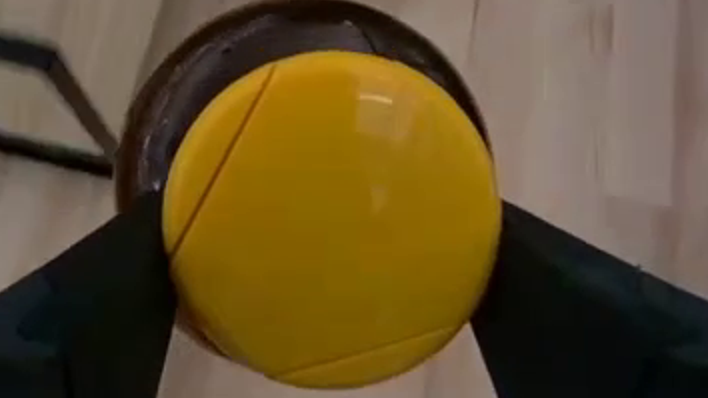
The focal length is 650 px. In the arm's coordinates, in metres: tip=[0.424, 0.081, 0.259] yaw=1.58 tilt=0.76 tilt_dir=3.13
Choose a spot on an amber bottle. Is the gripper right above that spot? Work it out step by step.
Amber bottle: pixel (323, 209)
Spot straight below the gripper: (327, 227)
Gap right in the picture ≈ -0.004 m
Gap up in the picture ≈ -0.004 m
Picture right, in the arm's axes = (cos(yaw), sin(yaw)) = (cos(1.58), sin(1.58)) = (-0.009, 1.000)
Picture up, in the arm's axes = (-sin(yaw), cos(yaw)) = (-1.000, -0.009)
Move = gap right × picture right + gap up × picture up = -0.004 × (-0.009, 1.000) + (-0.004) × (-1.000, -0.009) = (0.004, -0.004) m
Target = tip + move = (0.424, 0.081) + (0.004, -0.004) = (0.428, 0.077) m
Length of the move = √(0.004² + (-0.004)²) = 0.006 m
Lined up (within 0.02 m)? 0.006 < 0.02, so yes
